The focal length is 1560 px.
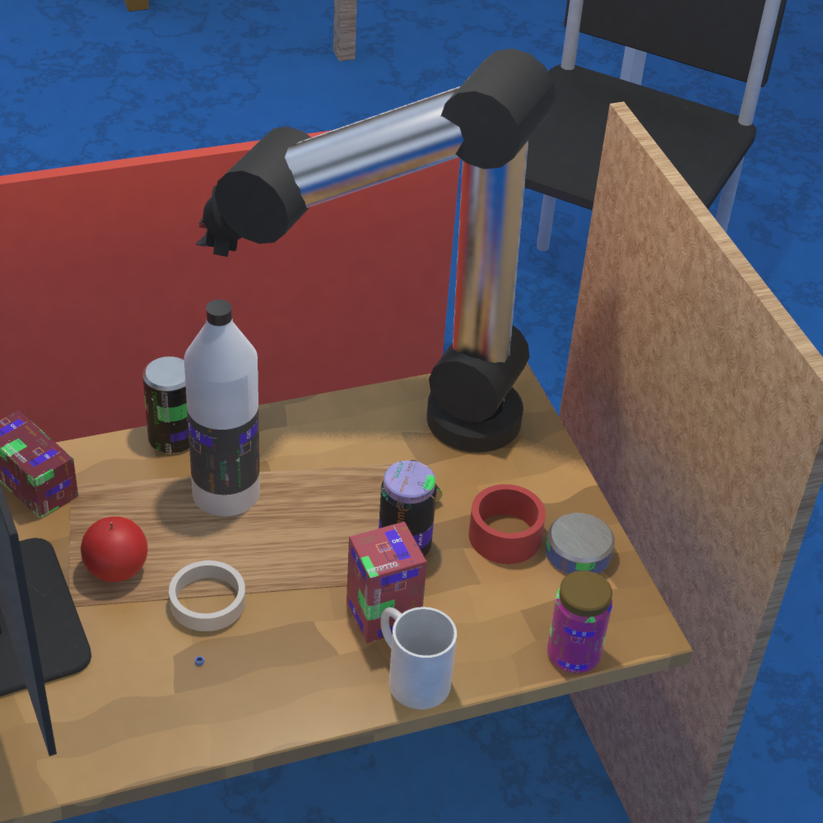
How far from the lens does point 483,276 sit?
6.369 feet

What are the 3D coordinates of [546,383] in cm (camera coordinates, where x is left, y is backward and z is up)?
(-27.4, -315.2, 5.7)

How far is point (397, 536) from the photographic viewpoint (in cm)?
183.1

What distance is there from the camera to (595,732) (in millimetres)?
2498

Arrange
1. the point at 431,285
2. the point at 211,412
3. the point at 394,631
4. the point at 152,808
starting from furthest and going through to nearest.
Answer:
1. the point at 431,285
2. the point at 152,808
3. the point at 211,412
4. the point at 394,631

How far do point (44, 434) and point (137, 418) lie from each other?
565 mm

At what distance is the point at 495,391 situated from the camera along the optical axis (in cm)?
202.8

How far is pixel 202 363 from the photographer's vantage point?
1.841 meters

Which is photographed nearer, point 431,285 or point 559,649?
point 559,649

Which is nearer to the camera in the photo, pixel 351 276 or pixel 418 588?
pixel 418 588

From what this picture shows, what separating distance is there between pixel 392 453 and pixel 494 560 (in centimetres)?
23.0

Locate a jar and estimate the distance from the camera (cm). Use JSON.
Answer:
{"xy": [579, 621], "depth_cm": 178.0}

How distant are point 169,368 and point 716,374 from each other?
27.49 inches

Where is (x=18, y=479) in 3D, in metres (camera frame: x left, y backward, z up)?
(0.497, -1.971, -0.086)

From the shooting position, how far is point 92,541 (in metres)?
1.870

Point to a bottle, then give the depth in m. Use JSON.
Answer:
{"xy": [223, 415], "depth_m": 1.880}

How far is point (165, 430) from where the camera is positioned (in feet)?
6.714

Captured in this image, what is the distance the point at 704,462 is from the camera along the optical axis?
1.944 metres

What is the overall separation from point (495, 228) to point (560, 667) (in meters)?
0.533
